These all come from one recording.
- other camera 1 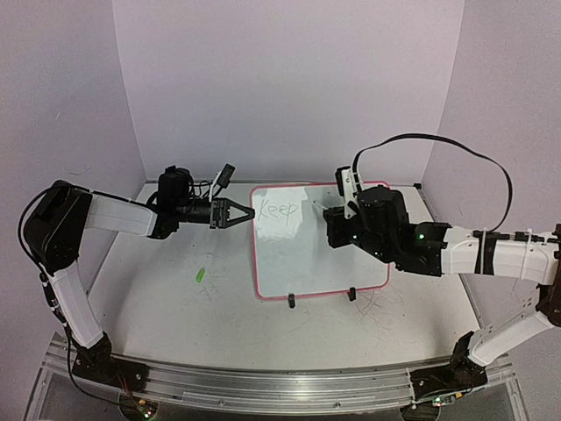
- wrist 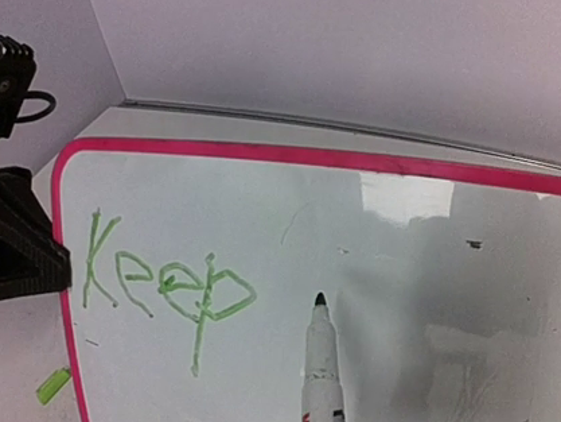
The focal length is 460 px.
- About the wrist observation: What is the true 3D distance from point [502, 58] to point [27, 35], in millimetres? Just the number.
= 705
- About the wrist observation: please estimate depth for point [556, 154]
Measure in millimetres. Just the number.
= 518
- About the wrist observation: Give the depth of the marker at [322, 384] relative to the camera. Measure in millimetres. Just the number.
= 110
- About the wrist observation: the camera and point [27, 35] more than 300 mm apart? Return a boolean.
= true
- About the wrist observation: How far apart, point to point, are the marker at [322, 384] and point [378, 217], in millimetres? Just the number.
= 67
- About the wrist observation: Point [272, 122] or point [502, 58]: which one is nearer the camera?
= point [502, 58]
